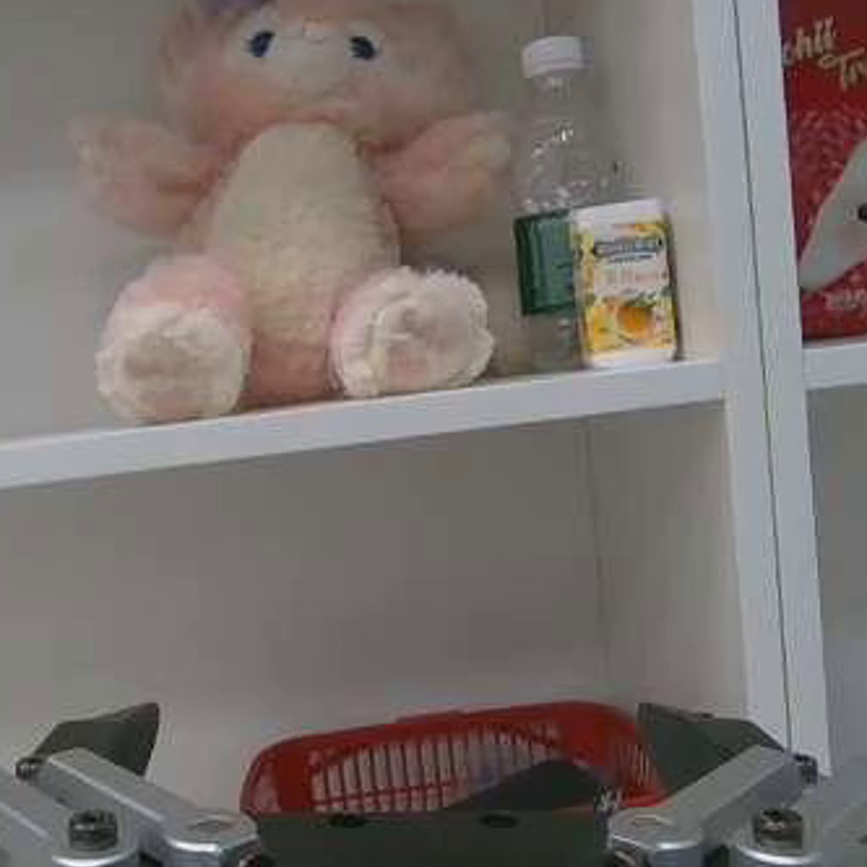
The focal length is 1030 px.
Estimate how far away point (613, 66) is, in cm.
55.5
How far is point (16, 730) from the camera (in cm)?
70.5
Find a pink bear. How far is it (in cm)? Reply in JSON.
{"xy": [334, 141], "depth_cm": 56.4}
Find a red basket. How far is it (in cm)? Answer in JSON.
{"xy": [415, 761], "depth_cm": 71.0}
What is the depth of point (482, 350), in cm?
48.1
